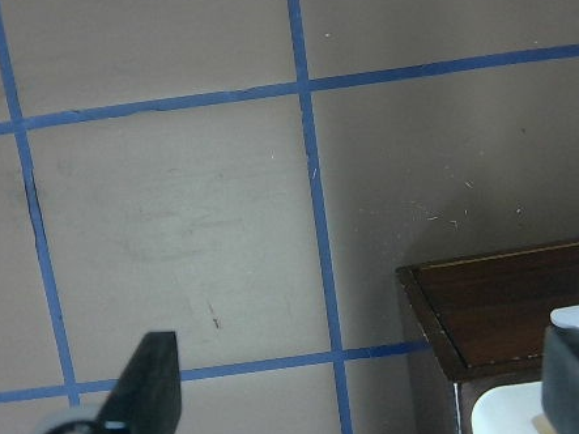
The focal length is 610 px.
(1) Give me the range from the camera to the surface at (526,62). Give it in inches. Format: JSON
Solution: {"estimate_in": 19.1}
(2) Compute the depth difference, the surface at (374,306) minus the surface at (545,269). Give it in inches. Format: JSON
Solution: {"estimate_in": 3.0}
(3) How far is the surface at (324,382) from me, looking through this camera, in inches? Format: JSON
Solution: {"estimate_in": 21.6}
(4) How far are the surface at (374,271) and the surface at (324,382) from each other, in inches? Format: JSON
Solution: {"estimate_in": 4.3}
